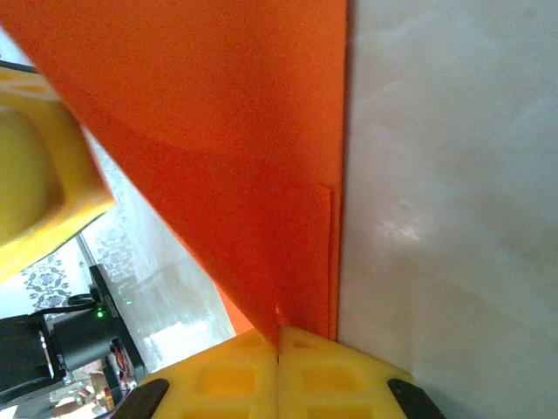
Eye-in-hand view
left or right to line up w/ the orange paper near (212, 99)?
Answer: left
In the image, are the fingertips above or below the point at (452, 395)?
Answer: above
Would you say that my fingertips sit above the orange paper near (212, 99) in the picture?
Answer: no
